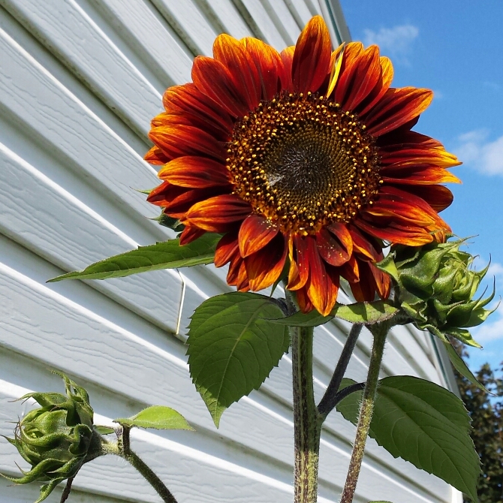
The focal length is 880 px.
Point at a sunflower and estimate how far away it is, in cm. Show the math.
Position in the image: (300, 165)
Opposite edges: (165, 109), (449, 228)
Size in pixels = √((449 - 165)² + (228 - 109)²) = 308 px
True size ≈ 14.8 cm
Depth = focal length · true size / size in pixels = 880 · 14.8 / 308 = 42.3 cm
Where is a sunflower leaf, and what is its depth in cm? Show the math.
Position in the image: (149, 259)
Opposite edges: (47, 281), (215, 245)
Size in pixels = √((215 - 47)² + (281 - 245)²) = 172 px
True size ≈ 8.0 cm
Depth = focal length · true size / size in pixels = 880 · 8.0 / 172 = 40.9 cm
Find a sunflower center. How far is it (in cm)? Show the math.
Position in the image: (303, 162)
Opposite edges: (231, 140), (378, 186)
Size in pixels = √((378 - 231)² + (186 - 140)²) = 154 px
True size ≈ 7.5 cm
Depth = focal length · true size / size in pixels = 880 · 7.5 / 154 = 42.9 cm
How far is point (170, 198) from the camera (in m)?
0.409
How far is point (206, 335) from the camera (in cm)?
44.2
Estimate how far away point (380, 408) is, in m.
0.453
